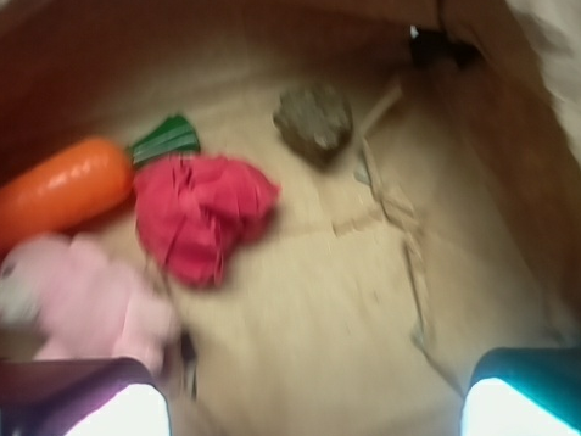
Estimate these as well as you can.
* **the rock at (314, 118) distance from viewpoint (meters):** 0.18
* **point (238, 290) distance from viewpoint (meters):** 0.18
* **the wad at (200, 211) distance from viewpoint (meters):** 0.15
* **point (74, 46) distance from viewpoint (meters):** 0.16
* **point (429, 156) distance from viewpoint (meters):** 0.20
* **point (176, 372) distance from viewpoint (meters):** 0.16
